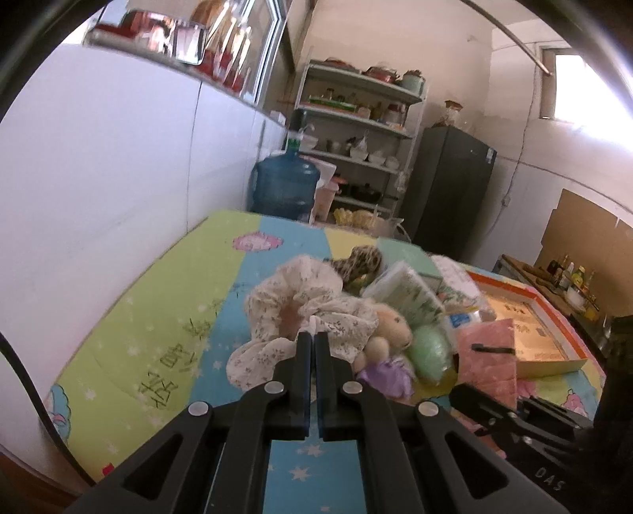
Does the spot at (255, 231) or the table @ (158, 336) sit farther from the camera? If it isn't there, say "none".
spot at (255, 231)
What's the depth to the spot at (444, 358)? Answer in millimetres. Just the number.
183
